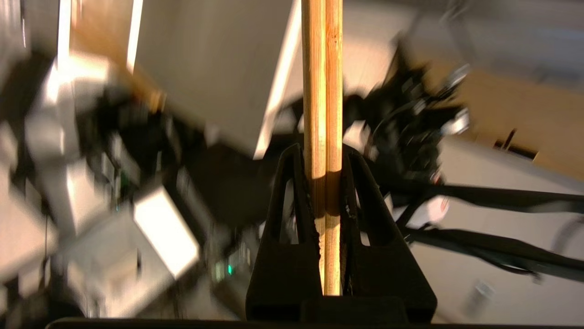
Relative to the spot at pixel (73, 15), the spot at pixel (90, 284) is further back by 9 cm.
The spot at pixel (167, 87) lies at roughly 41 cm from the camera.
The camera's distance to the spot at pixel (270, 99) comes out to 30 cm.
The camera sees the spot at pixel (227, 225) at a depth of 53 cm.
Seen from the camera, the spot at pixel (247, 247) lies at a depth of 57 cm.
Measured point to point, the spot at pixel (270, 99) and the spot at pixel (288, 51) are 5 cm apart.
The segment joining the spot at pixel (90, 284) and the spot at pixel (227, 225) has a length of 22 cm.
